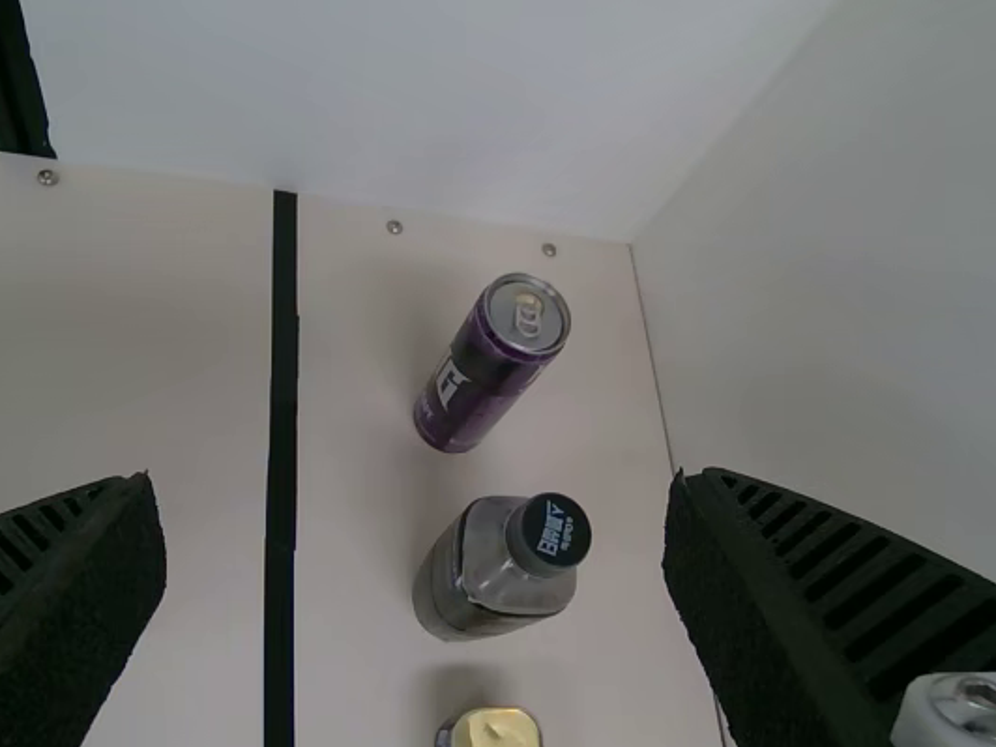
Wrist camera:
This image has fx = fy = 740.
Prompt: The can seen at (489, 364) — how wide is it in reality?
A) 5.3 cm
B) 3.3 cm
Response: A)

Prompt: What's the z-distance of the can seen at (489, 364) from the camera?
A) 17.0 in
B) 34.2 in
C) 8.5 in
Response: A)

